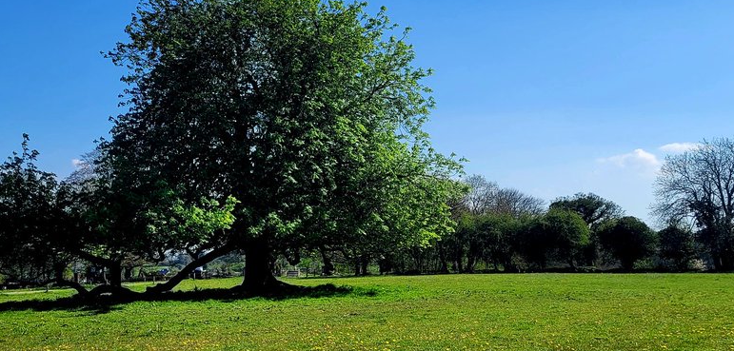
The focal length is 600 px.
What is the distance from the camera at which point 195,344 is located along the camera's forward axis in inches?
608

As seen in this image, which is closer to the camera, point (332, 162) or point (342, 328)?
point (342, 328)

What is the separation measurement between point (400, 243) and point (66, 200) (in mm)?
17137

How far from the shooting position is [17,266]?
29.5 m

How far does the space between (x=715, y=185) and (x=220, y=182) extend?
64.6 meters

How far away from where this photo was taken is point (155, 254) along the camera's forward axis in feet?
96.6

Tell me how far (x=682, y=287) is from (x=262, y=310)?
966 inches

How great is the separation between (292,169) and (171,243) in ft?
22.4

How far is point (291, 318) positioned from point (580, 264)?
209 feet

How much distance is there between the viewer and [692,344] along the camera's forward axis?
14.5m

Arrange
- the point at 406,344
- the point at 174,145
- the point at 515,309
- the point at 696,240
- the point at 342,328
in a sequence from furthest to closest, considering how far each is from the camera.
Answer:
1. the point at 696,240
2. the point at 174,145
3. the point at 515,309
4. the point at 342,328
5. the point at 406,344

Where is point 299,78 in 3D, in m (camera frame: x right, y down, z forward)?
(-3.39, -4.83, 29.90)

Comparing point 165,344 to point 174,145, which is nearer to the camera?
point 165,344

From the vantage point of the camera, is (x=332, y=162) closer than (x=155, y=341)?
No

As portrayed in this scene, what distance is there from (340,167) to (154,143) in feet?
30.2

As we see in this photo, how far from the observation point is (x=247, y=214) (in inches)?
1091

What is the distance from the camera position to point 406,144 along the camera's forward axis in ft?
108

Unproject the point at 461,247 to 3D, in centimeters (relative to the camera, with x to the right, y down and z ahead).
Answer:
(1165, 905, 7629)

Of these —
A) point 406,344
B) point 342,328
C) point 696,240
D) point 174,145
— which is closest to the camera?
point 406,344

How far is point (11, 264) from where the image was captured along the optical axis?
28.9 m

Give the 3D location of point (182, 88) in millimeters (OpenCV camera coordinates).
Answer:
(-8988, -4213, 28820)

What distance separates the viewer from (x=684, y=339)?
50.4ft

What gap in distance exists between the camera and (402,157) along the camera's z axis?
31.5m
